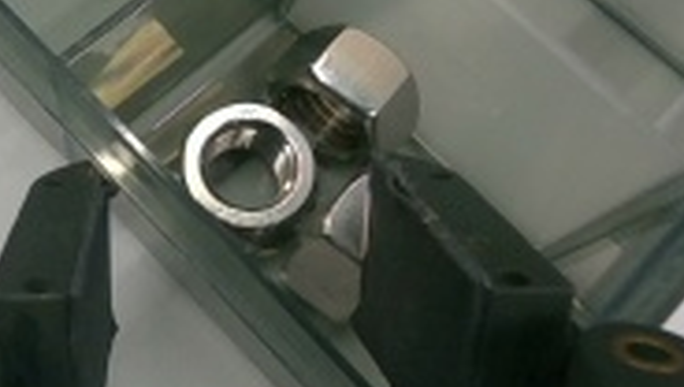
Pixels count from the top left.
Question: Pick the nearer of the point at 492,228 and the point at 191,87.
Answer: point at 492,228

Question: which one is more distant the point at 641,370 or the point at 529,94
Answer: point at 529,94

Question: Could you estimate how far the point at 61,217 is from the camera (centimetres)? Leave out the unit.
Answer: 7.8

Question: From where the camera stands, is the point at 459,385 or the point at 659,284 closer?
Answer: point at 459,385

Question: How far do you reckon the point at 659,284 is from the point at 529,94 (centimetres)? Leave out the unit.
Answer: 2.9

